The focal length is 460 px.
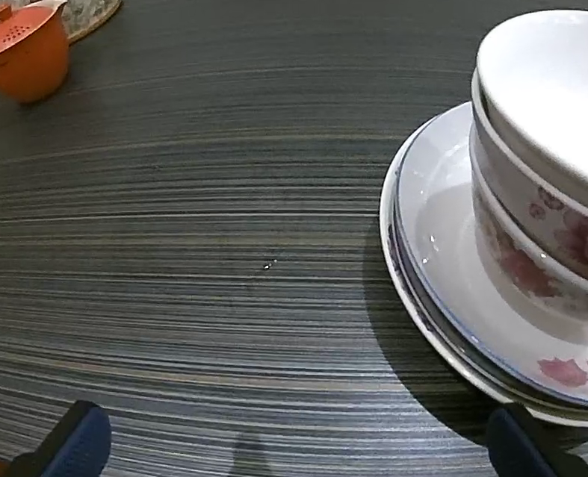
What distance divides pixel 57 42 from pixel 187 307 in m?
0.299

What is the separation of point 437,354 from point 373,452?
0.213 feet

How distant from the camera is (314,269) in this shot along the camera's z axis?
0.278 m

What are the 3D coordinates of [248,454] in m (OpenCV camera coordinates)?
(-0.025, 0.113, 0.222)

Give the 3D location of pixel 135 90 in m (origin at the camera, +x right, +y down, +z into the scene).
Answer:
(-0.146, -0.138, 0.392)

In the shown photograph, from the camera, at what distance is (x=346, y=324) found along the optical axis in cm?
25.6

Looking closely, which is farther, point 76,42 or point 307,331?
point 76,42

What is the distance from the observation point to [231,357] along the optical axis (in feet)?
0.837

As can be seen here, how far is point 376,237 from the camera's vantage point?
283 millimetres

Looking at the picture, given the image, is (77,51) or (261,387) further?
(77,51)

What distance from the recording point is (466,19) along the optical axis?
40.1 centimetres

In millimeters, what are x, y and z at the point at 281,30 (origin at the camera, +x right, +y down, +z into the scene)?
(-13, -202, 412)

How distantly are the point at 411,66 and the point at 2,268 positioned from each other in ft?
1.233

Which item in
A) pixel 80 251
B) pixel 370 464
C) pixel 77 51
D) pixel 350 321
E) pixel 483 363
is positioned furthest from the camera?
pixel 77 51

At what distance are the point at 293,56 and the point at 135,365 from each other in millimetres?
288

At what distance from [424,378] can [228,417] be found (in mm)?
109

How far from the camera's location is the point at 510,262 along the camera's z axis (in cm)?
16.5

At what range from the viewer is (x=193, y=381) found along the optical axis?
9.83 inches

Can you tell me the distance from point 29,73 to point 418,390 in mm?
423

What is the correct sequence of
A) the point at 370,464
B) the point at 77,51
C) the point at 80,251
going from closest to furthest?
the point at 370,464, the point at 80,251, the point at 77,51

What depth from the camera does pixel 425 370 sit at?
23.6 cm

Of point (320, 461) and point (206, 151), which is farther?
point (206, 151)

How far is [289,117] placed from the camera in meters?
0.348
